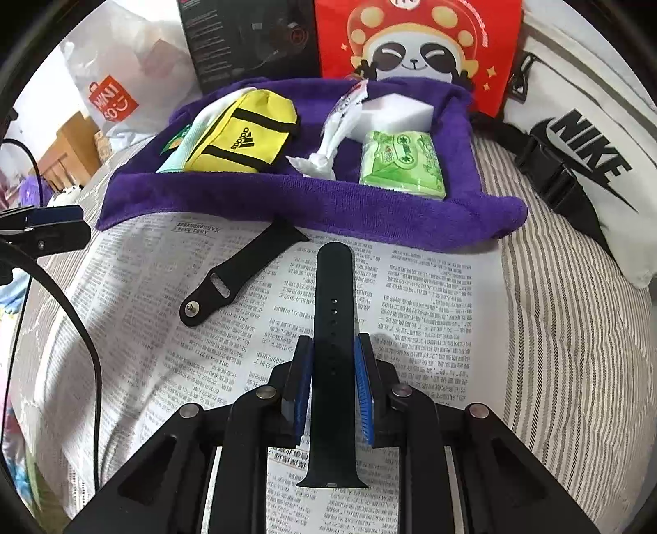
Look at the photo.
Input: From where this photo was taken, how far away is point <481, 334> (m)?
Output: 0.118 m.
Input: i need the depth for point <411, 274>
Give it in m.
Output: 0.141 m.
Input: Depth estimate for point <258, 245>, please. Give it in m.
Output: 0.157 m.
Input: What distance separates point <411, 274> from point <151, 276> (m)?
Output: 0.182 m.
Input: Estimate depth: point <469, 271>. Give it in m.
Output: 0.138 m.
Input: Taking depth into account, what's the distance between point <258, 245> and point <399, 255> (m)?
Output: 0.089 m.
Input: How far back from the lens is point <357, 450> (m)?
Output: 0.097 m.
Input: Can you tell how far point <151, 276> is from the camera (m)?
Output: 0.154 m.
